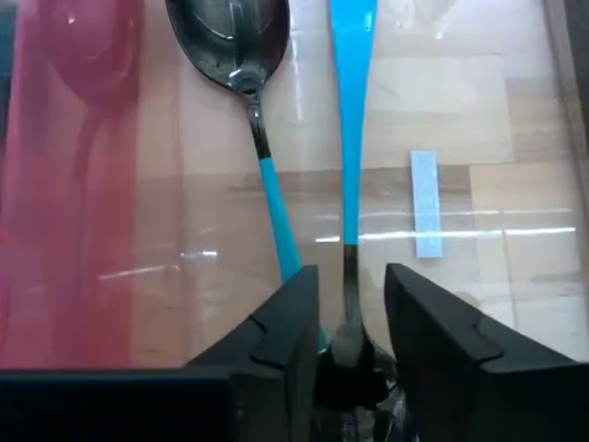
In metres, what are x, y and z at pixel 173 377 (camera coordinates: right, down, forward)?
(-0.011, 0.014, 0.036)

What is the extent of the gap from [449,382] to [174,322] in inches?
4.01

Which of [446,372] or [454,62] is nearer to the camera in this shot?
[446,372]

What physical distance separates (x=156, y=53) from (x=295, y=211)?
81mm

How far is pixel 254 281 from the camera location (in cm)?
14.3

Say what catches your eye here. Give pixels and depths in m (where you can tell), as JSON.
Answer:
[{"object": "spoon", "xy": [346, 146], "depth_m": 0.144}, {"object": "clear bin", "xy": [485, 123]}]

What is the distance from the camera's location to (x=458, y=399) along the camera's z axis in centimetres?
6.2

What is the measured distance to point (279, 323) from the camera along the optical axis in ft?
0.238

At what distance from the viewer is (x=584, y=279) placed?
0.139 m

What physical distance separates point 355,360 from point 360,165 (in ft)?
0.220

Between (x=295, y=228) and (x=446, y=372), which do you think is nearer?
(x=446, y=372)

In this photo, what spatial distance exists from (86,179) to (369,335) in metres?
0.111

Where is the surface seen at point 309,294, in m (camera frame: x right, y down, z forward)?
(0.003, 0.016, 0.087)

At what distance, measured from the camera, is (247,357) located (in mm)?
61

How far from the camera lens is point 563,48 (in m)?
0.153

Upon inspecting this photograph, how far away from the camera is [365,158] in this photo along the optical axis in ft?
0.487

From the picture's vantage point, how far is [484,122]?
0.491 ft
